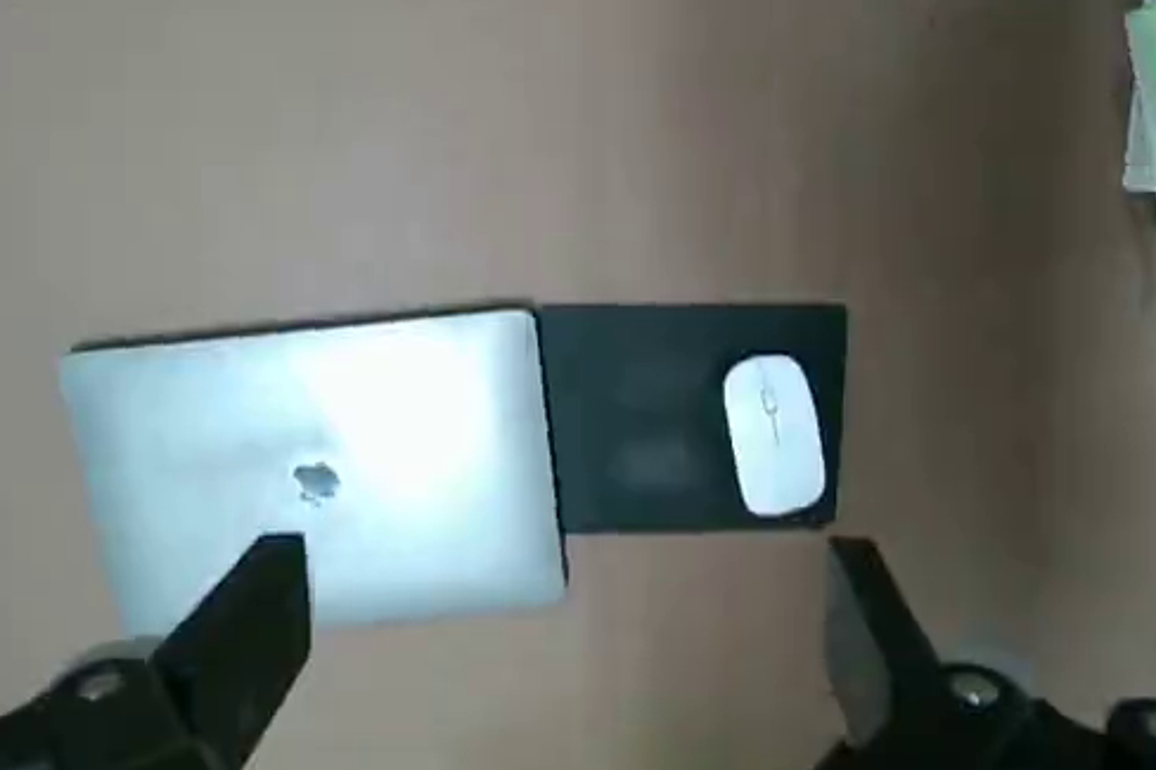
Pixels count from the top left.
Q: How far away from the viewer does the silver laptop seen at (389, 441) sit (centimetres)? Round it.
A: 60 cm
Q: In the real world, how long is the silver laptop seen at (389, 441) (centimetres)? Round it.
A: 30 cm
